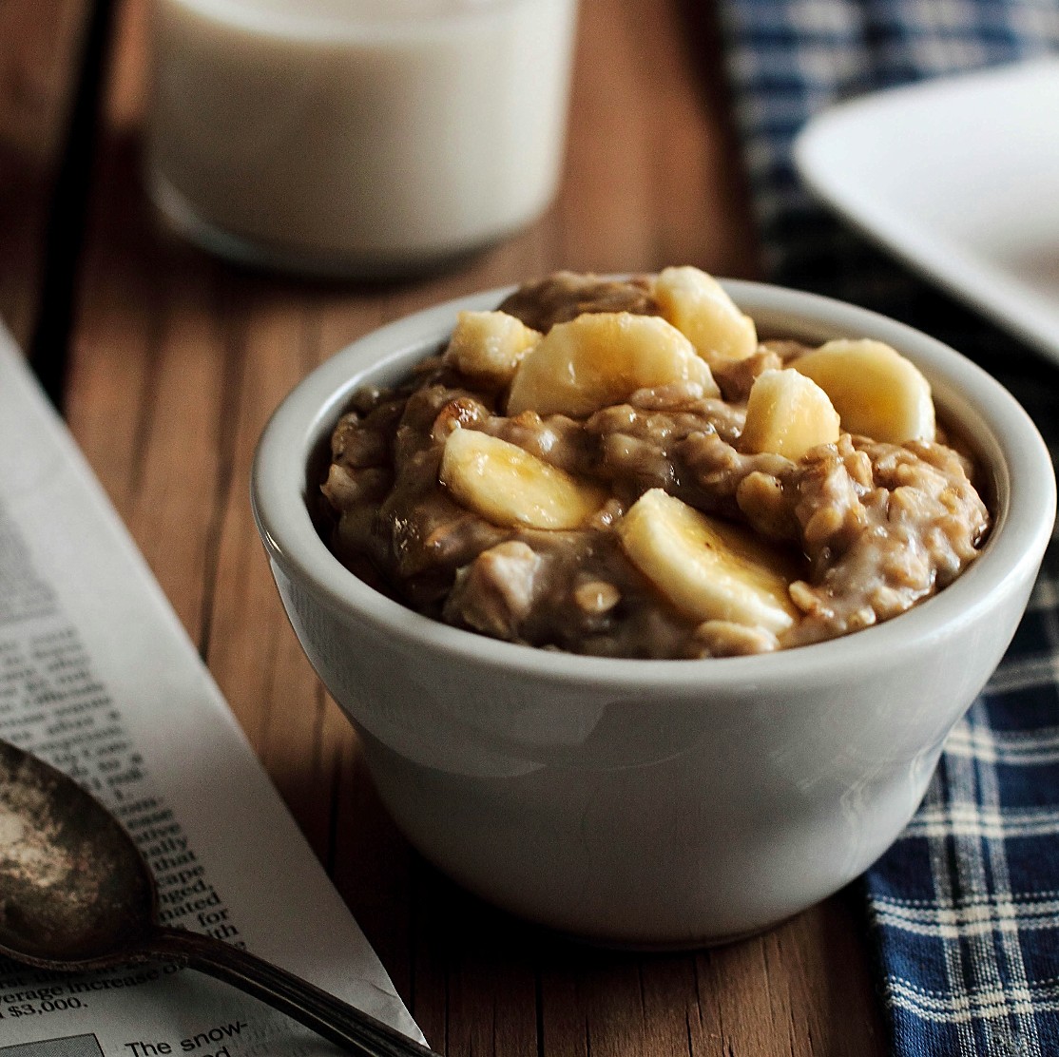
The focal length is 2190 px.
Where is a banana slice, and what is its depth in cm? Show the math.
Position in the image: (603, 363)
Edge pixels: (511, 382), (694, 349)
Apparent span = sqrt((694 - 511)**2 + (382 - 349)**2) = 186 px
Physical span ~ 2.6 cm
Depth = focal length * physical span / apparent span = 2190 * 2.6 / 186 = 30.6 cm
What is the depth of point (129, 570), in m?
0.394
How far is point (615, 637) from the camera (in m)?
0.280
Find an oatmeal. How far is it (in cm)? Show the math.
Position in the image: (651, 480)
Edge pixels: (334, 464), (974, 490)
Apparent span = sqrt((974 - 334)**2 + (490 - 464)**2) = 641 px
Physical span ~ 8.7 cm
Depth = focal length * physical span / apparent span = 2190 * 8.7 / 641 = 29.7 cm
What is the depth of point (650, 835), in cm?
29.0
